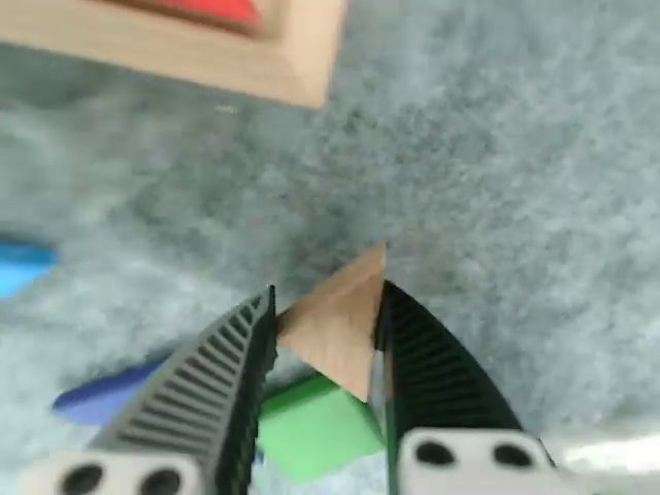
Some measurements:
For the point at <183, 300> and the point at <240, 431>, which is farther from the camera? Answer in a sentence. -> Of the point at <183, 300> and the point at <240, 431>, the one with the larger depth is the point at <183, 300>.
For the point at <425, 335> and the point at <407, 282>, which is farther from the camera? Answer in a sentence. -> Of the point at <425, 335> and the point at <407, 282>, the one with the larger depth is the point at <407, 282>.
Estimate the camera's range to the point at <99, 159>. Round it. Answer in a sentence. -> In camera coordinates, the point at <99, 159> has a depth of 10 centimetres.
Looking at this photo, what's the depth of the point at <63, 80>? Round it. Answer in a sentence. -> In this image, the depth of the point at <63, 80> is roughly 9 centimetres.
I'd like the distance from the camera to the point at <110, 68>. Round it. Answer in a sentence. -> The scene depth at the point at <110, 68> is 9 centimetres.
